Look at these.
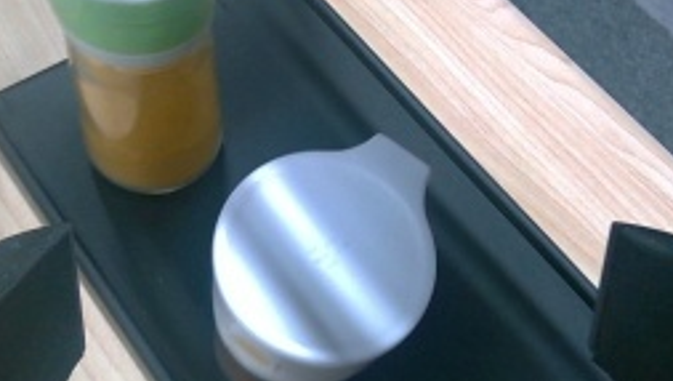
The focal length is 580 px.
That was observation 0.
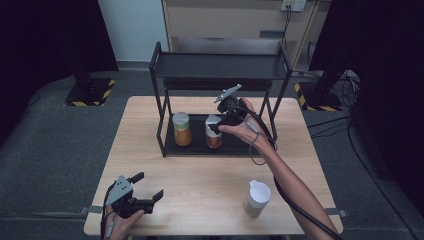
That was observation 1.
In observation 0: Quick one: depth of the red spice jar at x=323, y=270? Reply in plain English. 19.9 centimetres.
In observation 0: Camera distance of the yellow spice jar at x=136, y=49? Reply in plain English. Estimated at 25.4 centimetres.
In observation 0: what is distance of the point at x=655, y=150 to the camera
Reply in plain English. The depth is 44.9 centimetres.
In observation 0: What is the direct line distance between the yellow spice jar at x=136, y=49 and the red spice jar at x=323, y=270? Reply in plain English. About 13.5 centimetres, straight-line.
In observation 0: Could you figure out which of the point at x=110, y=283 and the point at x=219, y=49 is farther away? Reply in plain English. The point at x=219, y=49 is further away.
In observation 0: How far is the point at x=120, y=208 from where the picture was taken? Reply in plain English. Maybe 34.2 centimetres.
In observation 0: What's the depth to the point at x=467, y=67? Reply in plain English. That's 45.1 centimetres.
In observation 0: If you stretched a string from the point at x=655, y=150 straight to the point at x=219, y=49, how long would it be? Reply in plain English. 32.8 centimetres
